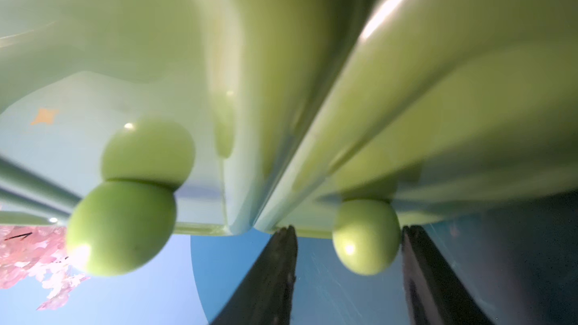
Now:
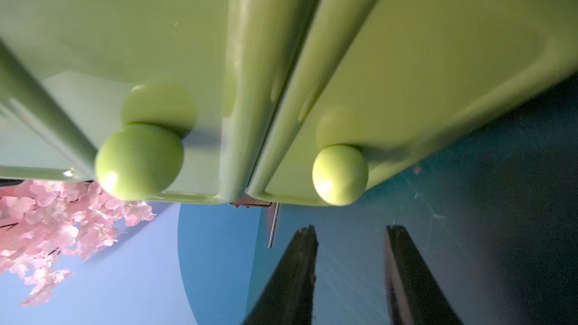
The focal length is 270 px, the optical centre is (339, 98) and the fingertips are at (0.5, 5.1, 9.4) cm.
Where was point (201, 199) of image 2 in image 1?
[207, 231]
